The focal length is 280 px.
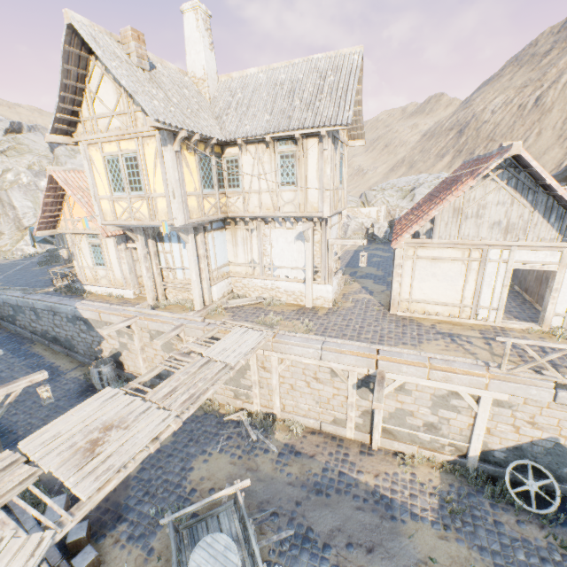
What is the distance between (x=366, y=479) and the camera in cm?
850

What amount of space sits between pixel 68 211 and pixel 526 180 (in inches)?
755

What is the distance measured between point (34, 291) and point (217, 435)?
13.4 metres

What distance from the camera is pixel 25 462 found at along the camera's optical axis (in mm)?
5664

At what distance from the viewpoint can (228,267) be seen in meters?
14.1

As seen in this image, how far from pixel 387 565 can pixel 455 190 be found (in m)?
10.5

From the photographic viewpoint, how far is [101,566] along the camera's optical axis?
674 cm

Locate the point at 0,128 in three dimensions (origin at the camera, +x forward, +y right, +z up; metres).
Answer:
(39.62, -39.56, 21.73)

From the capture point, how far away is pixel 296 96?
10875 mm

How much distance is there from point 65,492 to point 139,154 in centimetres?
1069

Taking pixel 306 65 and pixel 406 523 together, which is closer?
pixel 406 523

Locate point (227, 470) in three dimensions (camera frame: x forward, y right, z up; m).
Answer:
(8.94, -1.77, -5.91)

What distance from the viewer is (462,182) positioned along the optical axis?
9547 mm

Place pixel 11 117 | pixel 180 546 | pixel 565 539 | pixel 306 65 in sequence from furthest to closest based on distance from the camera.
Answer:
pixel 11 117, pixel 306 65, pixel 565 539, pixel 180 546

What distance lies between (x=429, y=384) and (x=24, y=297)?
63.6ft

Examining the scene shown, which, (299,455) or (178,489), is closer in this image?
(178,489)

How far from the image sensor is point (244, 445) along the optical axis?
9812mm

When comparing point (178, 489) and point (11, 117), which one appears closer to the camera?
point (178, 489)

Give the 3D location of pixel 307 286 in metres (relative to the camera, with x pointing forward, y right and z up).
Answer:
(12.39, 1.06, -0.14)

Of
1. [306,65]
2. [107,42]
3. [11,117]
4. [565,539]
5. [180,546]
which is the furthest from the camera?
[11,117]

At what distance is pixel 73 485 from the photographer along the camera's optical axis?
5.01 m

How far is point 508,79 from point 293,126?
87439mm

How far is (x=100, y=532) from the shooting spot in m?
7.42
